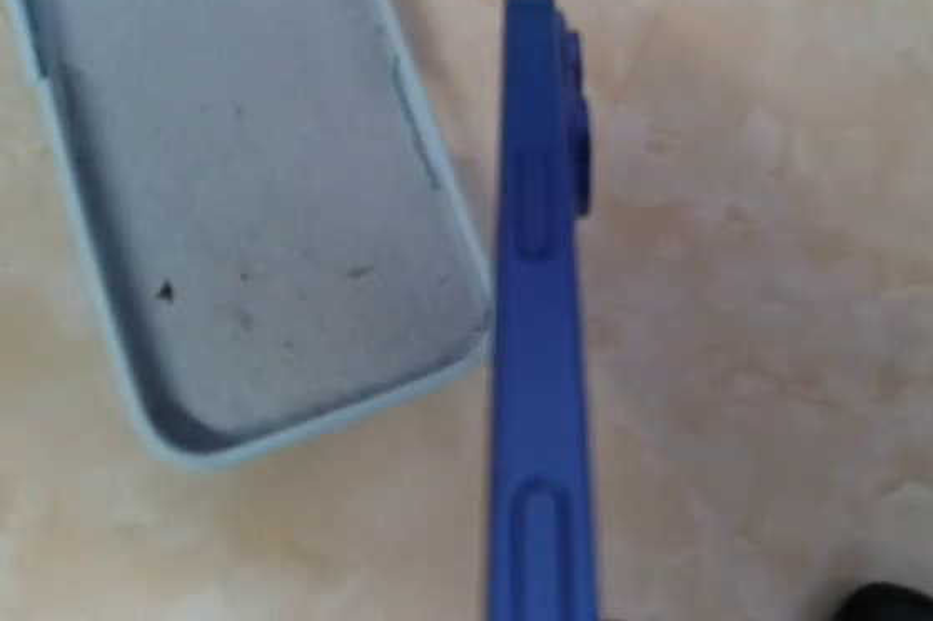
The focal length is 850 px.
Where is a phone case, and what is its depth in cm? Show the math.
Position in the image: (276, 236)
Endpoints: (59, 162), (409, 58)
Apparent span = sqrt((409 - 59)^2 + (162 - 58)^2) = 365 px
Physical span ≈ 8.0 cm
Distance = focal length * physical span / apparent span = 850 * 8.0 / 365 = 18.6 cm
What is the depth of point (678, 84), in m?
0.216
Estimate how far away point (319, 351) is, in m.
0.171
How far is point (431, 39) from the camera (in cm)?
19.7
